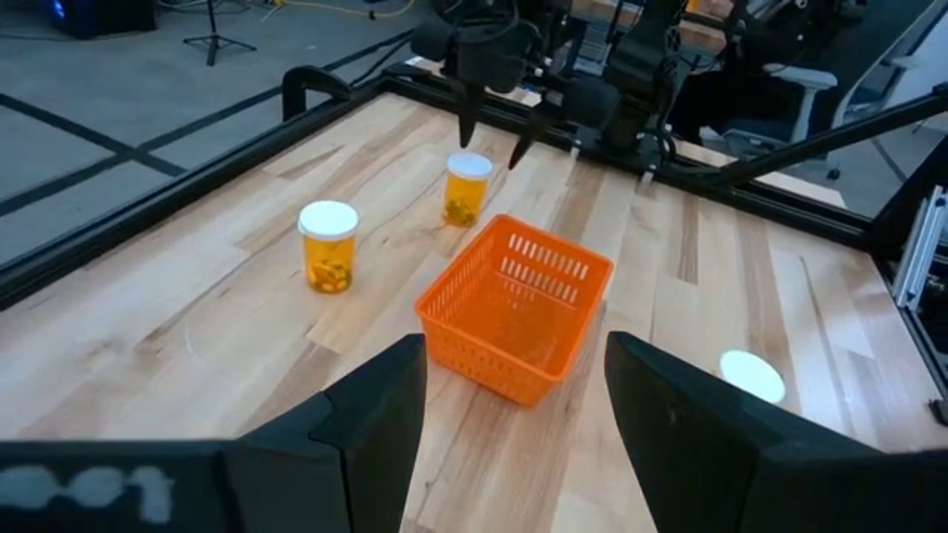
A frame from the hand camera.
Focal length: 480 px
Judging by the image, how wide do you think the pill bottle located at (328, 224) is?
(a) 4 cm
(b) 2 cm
(a) 4 cm
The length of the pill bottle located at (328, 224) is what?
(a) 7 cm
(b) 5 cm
(a) 7 cm
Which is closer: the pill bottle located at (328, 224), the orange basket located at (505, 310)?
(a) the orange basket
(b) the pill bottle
(b) the pill bottle
